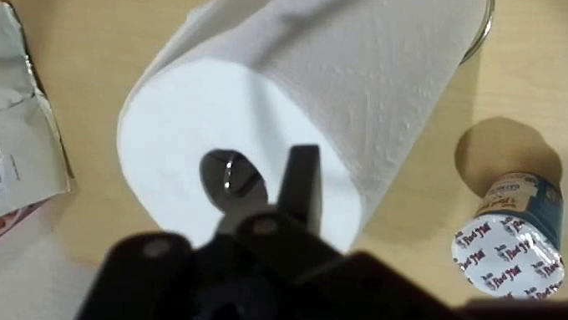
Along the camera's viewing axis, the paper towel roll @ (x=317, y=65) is 11.6 inches out.
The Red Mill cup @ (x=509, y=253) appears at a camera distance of 20.1 inches.
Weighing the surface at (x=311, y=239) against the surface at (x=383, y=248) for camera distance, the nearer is the surface at (x=311, y=239).
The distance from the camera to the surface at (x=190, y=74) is 11.4 inches.
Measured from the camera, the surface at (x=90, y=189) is 38.9 inches away.
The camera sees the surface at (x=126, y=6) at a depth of 28.6 inches.
